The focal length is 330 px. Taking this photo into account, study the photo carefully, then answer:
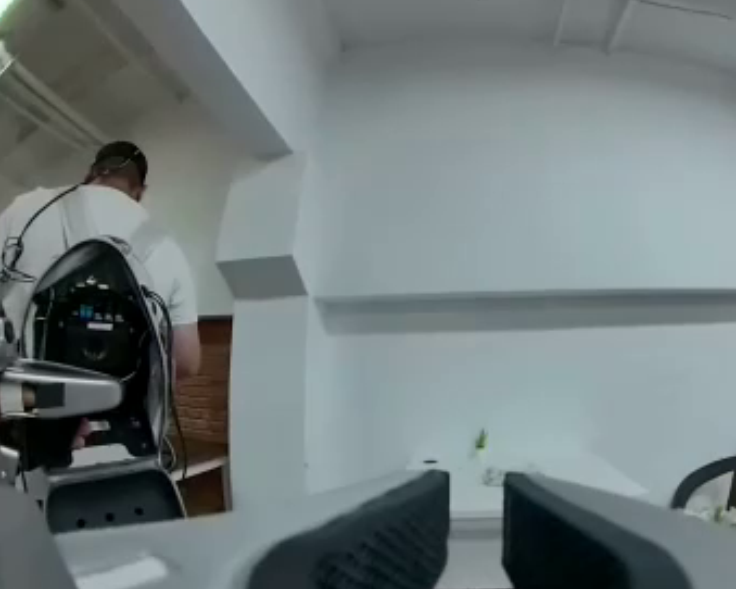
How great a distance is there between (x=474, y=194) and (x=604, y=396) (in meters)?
1.137

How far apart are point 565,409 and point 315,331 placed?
121.5 centimetres

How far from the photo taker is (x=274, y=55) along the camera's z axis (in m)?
1.366

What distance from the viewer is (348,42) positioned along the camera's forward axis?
1939 millimetres

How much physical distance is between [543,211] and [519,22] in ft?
4.323

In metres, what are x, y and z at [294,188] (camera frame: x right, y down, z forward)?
(-0.339, -0.467, 1.489)

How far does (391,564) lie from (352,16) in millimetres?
2445

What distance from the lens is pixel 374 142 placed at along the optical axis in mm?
1653

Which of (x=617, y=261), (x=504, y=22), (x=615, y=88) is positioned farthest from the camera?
(x=504, y=22)

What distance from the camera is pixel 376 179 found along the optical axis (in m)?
1.590

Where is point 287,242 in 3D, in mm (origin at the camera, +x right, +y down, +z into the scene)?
(-339, -216, 1422)

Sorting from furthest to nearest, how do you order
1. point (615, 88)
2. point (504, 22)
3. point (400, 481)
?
1. point (504, 22)
2. point (615, 88)
3. point (400, 481)

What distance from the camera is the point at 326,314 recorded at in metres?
1.677

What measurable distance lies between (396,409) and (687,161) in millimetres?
2023

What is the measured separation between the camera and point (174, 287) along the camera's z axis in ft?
3.090

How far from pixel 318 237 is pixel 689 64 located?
2.648 metres

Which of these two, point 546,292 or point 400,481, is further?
point 546,292

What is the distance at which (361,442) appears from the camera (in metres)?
1.485

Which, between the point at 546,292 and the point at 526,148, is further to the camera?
the point at 526,148

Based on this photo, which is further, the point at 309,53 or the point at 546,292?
the point at 309,53

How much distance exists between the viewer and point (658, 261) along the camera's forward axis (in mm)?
1094

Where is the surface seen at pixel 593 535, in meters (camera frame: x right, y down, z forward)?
(0.047, 0.056, 0.051)

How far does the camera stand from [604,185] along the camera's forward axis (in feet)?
4.116
